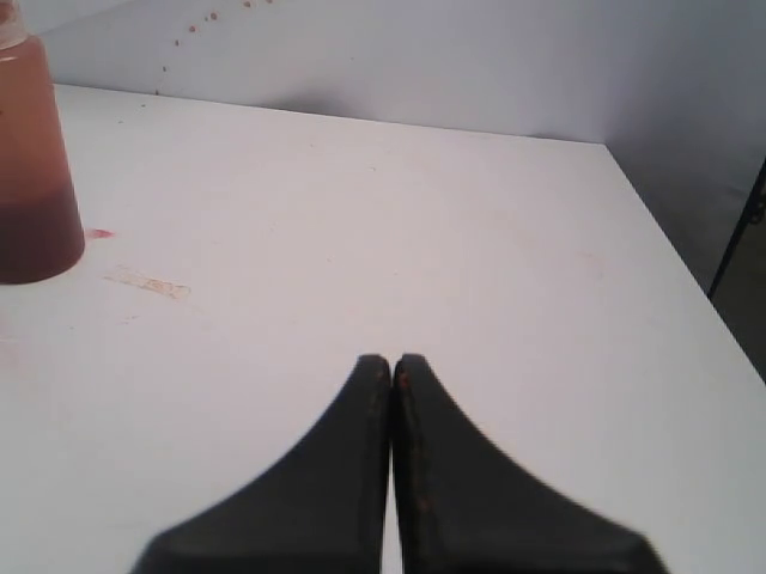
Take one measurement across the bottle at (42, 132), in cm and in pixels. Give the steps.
Physical size ≈ 15.4 cm
Opposite edges: (42, 44), (42, 280)
Size in the image = 280 - 44 = 236 px
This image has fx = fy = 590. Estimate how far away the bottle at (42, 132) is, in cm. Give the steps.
Distance from the camera = focal length × physical size / size in the image = 590 × 15.4 / 236 = 38.5 cm
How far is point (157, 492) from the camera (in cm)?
28.4
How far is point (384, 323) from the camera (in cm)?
40.3
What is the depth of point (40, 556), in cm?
25.3
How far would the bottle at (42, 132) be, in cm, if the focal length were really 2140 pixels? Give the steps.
Distance from the camera = focal length × physical size / size in the image = 2140 × 15.4 / 236 = 139.6 cm
